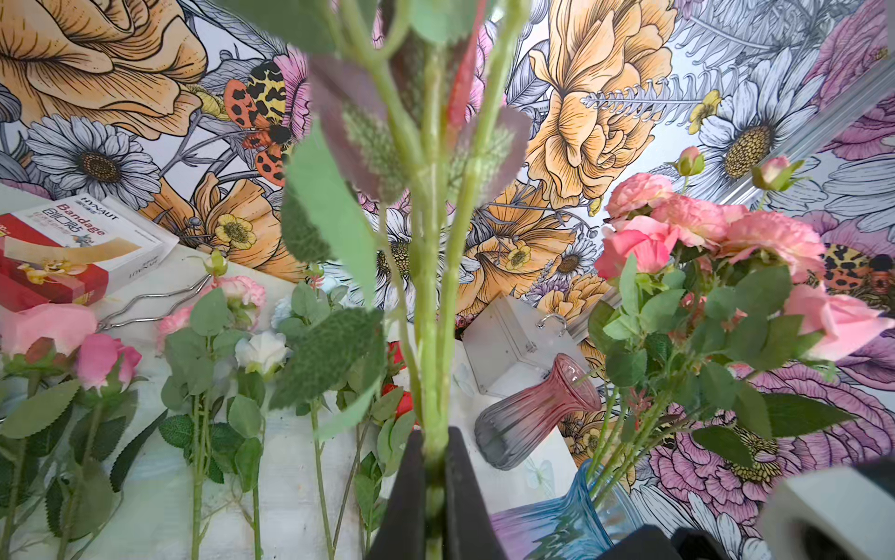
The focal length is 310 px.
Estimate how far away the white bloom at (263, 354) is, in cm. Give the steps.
True span ≈ 5.0 cm
Endpoints: (255, 334), (270, 373)
Span in pixels = √((270 − 255)² + (373 − 334)²) = 42 px
Distance from the camera = focal length × true span / span in pixels = 310 × 5.0 / 42 = 36.9 cm
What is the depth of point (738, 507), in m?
0.569
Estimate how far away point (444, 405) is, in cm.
8.4
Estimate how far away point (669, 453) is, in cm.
66.8
